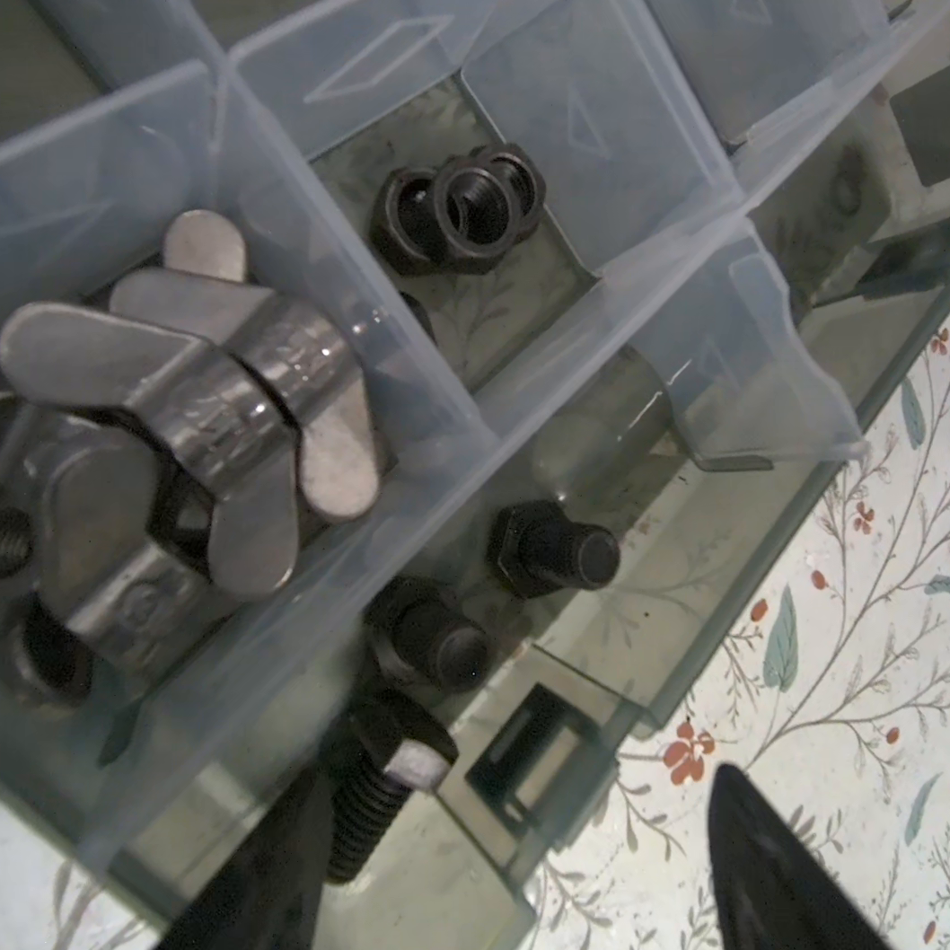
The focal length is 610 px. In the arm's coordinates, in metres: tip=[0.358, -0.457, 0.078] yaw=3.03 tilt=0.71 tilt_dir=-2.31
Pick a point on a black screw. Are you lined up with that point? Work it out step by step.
Black screw: pixel (405, 757)
Spot straight below the gripper: (434, 734)
Offset right in the image ≈ -0.007 m
Offset up in the image ≈ -0.003 m
Image right, in the arm's axes = (cos(yaw), sin(yaw)) = (cos(3.03), sin(3.03)) = (-0.994, 0.111)
Image up, in the arm's axes = (-sin(yaw), cos(yaw)) = (-0.111, -0.994)
Move = offset right · image right + offset up · image up = -0.007 · (-0.994, 0.111) + (-0.003) · (-0.111, -0.994) = (0.007, 0.002) m
New position = tip + move = (0.358, -0.457) + (0.007, 0.002) = (0.365, -0.455) m
Length of the move = √(0.007² + 0.002²) = 0.007 m
Lined up (within 0.02 m)? 0.007 < 0.02, so yes
